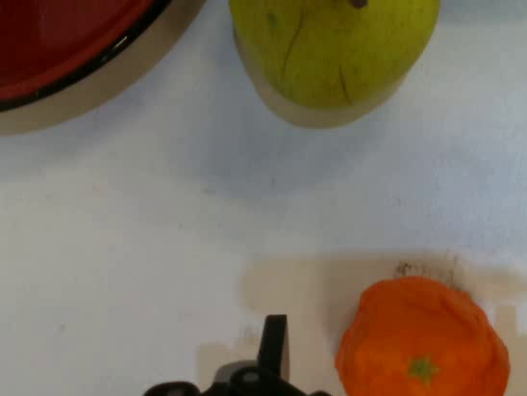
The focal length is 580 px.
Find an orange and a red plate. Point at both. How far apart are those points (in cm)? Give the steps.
Orange: pixel (422, 351), depth ≈ 20.4 cm
Red plate: pixel (66, 40), depth ≈ 26.0 cm
Offset across the image ≈ 19.4 cm
Depth offset = 26.0 - 20.4 = 5.6 cm
Distance = √(offset across the image² + depth offset²) = √(19.4² + 5.6²) = 20.2 cm
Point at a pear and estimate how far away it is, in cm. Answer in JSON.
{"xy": [332, 51], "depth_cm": 18.3}
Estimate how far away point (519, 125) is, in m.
0.238
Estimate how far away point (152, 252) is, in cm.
26.1
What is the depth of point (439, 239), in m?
0.242
